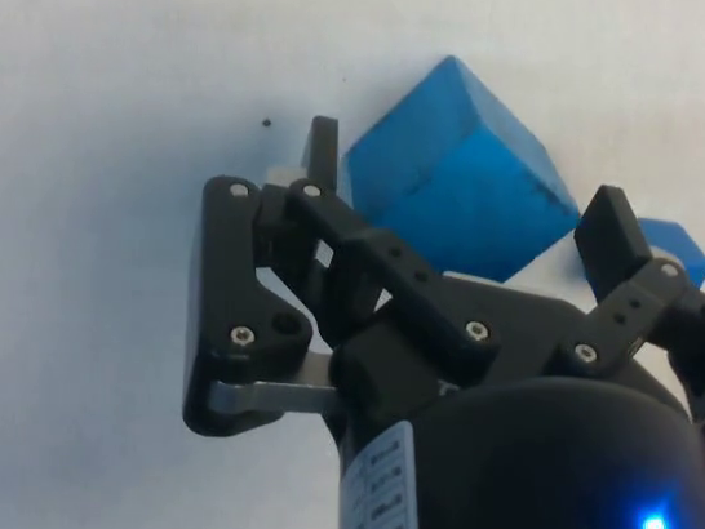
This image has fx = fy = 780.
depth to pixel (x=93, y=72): 25.3 cm
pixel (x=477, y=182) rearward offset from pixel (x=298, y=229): 3.7 cm
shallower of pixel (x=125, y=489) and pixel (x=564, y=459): pixel (x=564, y=459)
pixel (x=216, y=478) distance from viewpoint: 37.5 cm
